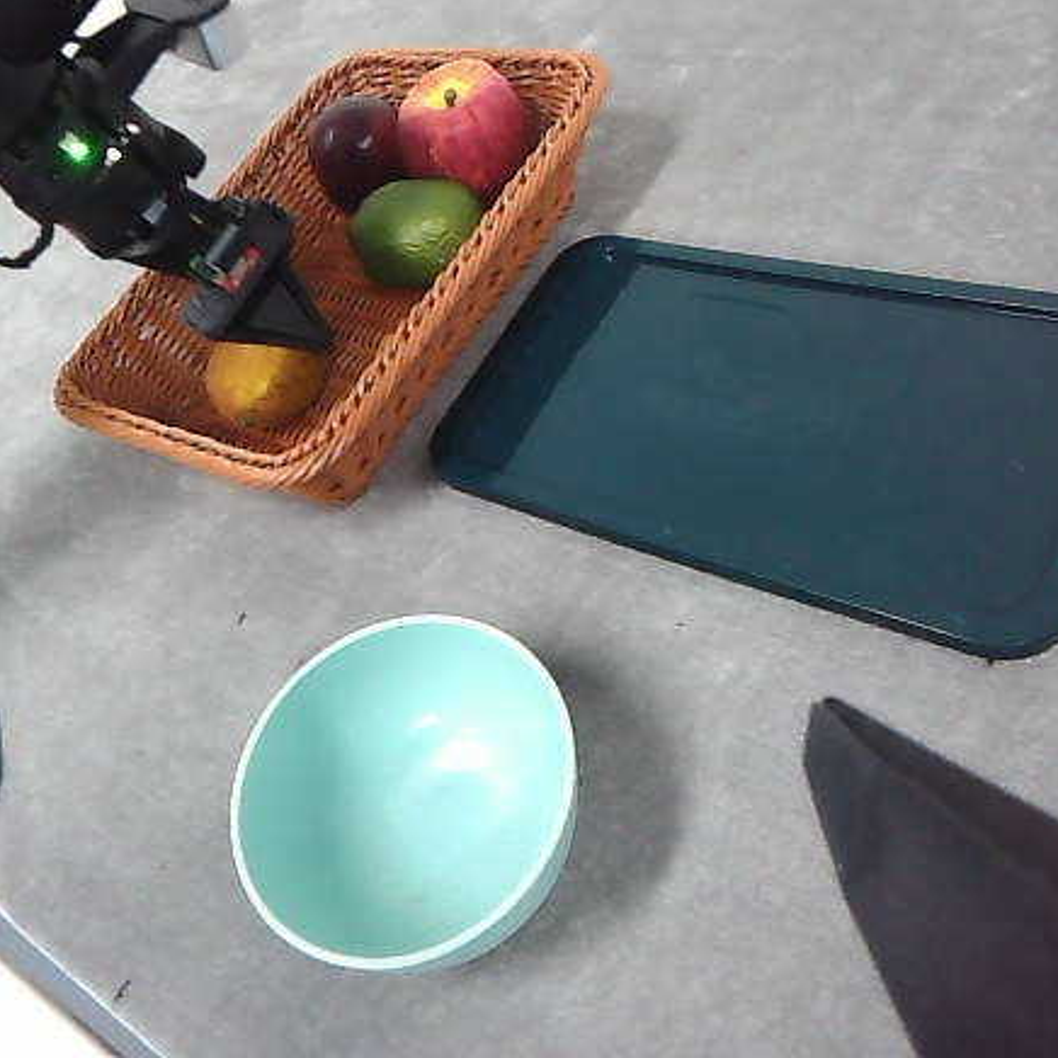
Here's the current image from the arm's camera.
> Along the viewing direction, how far away is the dark purple fruit? Answer in a sentence.
The dark purple fruit appears at a camera distance of 0.589 metres.
> Is the bowl nearer to the camera than the red apple, or the other way round? Answer in a sentence.
Of the red apple and the bowl, the camera is closer to the bowl.
> farther from camera: the yellow-brown fruit or the plate? Answer in a sentence.
Comparing how far the yellow-brown fruit and the plate are from the camera, the farther is the yellow-brown fruit.
> Would a ruler show the yellow-brown fruit as wider than 0.1 metres? (yes/no)
No
